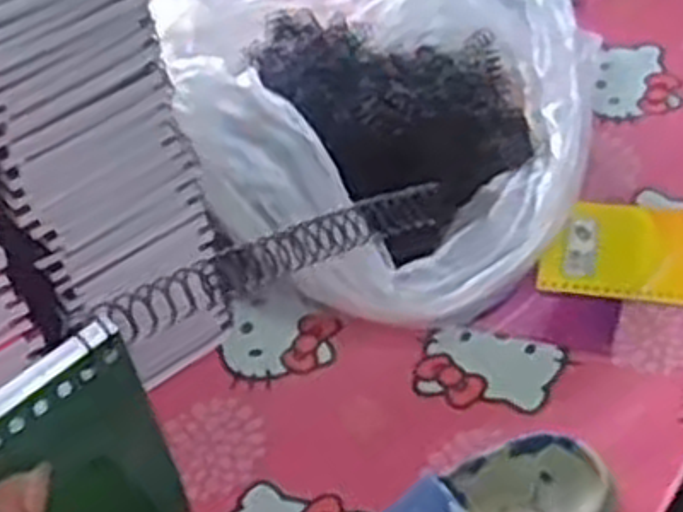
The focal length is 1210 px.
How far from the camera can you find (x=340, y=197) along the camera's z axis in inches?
26.93

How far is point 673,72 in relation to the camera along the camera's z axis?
0.856 metres

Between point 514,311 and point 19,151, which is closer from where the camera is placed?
point 19,151

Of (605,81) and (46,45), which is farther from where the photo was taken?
(605,81)

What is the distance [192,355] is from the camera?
0.724 meters

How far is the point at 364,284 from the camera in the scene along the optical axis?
679mm

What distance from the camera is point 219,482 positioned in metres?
0.657

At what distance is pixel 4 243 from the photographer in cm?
59.2

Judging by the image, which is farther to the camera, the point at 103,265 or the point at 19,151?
the point at 103,265

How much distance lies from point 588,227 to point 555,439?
176 millimetres

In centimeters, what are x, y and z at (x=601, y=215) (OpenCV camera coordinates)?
(16.6, -2.6, 76.2)

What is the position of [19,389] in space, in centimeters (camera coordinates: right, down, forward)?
(-7.0, 2.9, 26.8)

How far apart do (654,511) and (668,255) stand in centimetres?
18.9

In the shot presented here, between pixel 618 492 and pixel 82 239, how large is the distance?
12.03 inches

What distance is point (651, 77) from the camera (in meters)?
0.853

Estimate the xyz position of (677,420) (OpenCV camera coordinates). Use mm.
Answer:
(186, 91, 656)

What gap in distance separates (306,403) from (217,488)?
7.1 centimetres

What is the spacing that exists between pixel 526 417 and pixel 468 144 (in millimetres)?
204

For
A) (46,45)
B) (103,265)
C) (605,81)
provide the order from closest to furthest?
(46,45) → (103,265) → (605,81)

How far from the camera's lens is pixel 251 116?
67.6 cm

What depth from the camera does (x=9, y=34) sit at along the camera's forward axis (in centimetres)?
53.1

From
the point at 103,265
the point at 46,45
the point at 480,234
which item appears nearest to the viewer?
the point at 46,45

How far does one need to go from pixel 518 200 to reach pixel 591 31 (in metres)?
0.243
